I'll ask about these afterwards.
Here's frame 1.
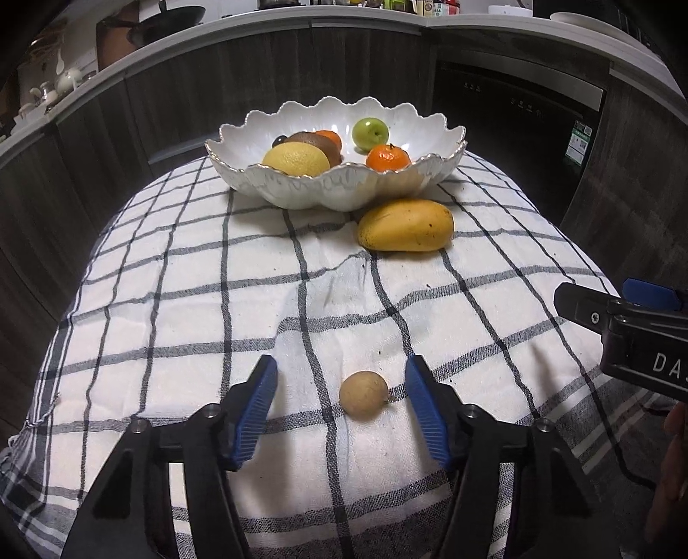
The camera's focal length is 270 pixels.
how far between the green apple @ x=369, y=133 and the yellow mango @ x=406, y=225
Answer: Straight line: 0.189 metres.
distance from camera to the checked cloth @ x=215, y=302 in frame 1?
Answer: Around 0.173 metres.
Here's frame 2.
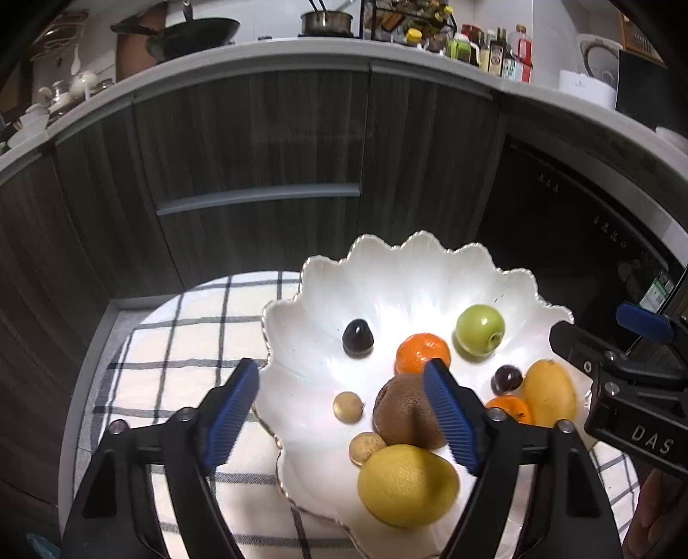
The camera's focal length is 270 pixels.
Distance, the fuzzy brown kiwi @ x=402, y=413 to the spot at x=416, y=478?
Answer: Straight line: 0.044 metres.
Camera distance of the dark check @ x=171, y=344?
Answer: About 0.234 metres.
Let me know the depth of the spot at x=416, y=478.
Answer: That's 0.111 metres.
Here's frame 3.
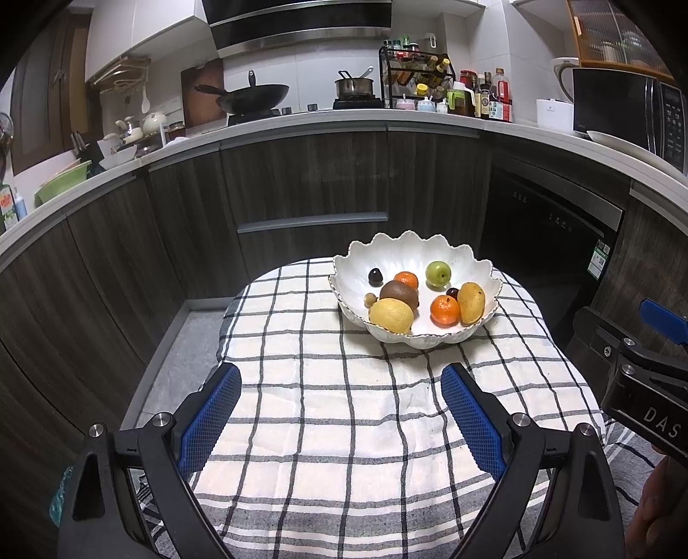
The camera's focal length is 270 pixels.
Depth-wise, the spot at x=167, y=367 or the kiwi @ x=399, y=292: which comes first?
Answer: The nearer one is the kiwi @ x=399, y=292.
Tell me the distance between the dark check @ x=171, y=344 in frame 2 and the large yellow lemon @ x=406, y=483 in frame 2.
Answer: Looks like 0.251 metres.
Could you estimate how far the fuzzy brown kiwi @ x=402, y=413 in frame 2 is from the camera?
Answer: About 0.147 metres.
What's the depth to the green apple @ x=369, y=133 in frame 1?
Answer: 0.290 metres, roughly.
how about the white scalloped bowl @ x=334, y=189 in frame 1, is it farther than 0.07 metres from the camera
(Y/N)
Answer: Y.
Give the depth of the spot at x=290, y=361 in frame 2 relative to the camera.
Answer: That's 0.188 metres.
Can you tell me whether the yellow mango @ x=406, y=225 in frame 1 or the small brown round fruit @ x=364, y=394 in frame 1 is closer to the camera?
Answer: The small brown round fruit is nearer the lens.
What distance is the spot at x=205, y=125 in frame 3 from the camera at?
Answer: Close to 1.121 metres.
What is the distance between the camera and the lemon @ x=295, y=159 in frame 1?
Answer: The camera is 0.189 metres from the lemon @ x=295, y=159 in frame 1.
